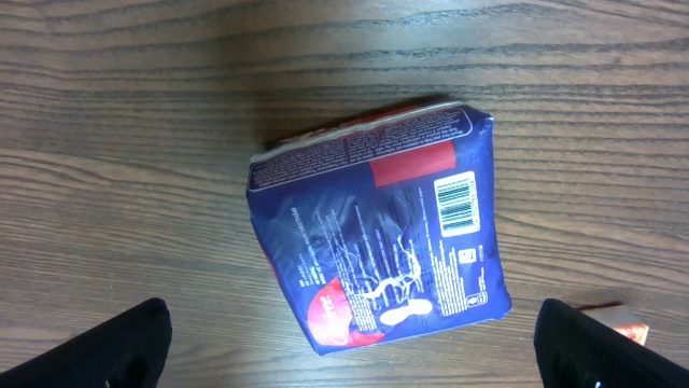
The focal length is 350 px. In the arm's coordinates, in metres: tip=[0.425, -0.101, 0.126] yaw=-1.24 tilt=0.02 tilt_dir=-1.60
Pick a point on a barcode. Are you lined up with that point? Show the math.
Barcode: pixel (455, 188)
Spot straight below the gripper: (340, 196)
Offset right in the image: about 0.052 m
Offset up in the image: about 0.004 m
Image right, in the arm's axes = (cos(yaw), sin(yaw)) = (cos(-1.24), sin(-1.24)) = (0.325, -0.946)
Image up, in the arm's axes = (-sin(yaw), cos(yaw)) = (0.946, 0.325)
Move = offset right * image right + offset up * image up = 0.052 * (0.325, -0.946) + 0.004 * (0.946, 0.325) = (0.021, -0.048) m
Goal = tip + move = (0.425, -0.101) + (0.021, -0.048) = (0.446, -0.149) m
Length of the move = sqrt(0.021^2 + (-0.048)^2) = 0.052 m
Lined up (within 0.02 m)? 0.052 >= 0.02, so no
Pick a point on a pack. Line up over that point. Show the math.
Pack: pixel (369, 192)
Spot straight below the gripper: (340, 196)
Offset right in the image: about 0.014 m
Offset up in the image: about 0.003 m
Image right, in the arm's axes = (cos(yaw), sin(yaw)) = (cos(-1.24), sin(-1.24)) = (0.325, -0.946)
Image up, in the arm's axes = (-sin(yaw), cos(yaw)) = (0.946, 0.325)
Move = offset right * image right + offset up * image up = 0.014 * (0.325, -0.946) + 0.003 * (0.946, 0.325) = (0.007, -0.012) m
Goal = tip + move = (0.425, -0.101) + (0.007, -0.012) = (0.432, -0.113) m
Length of the move = sqrt(0.007^2 + (-0.012)^2) = 0.014 m
Already lined up (within 0.02 m)? 0.014 < 0.02, so yes
